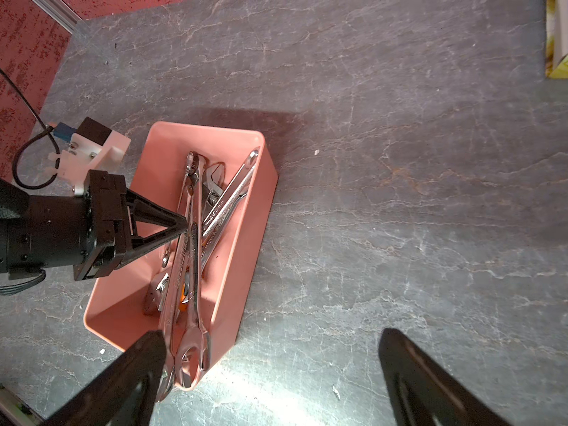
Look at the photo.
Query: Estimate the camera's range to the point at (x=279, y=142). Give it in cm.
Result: 33.2 centimetres
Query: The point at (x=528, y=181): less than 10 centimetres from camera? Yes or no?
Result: no
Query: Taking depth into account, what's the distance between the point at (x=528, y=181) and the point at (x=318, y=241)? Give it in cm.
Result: 21.0 centimetres
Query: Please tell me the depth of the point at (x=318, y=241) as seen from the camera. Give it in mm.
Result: 288 millimetres
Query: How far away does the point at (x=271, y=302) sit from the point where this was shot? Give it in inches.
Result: 11.3 inches
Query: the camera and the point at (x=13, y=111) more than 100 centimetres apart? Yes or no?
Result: no
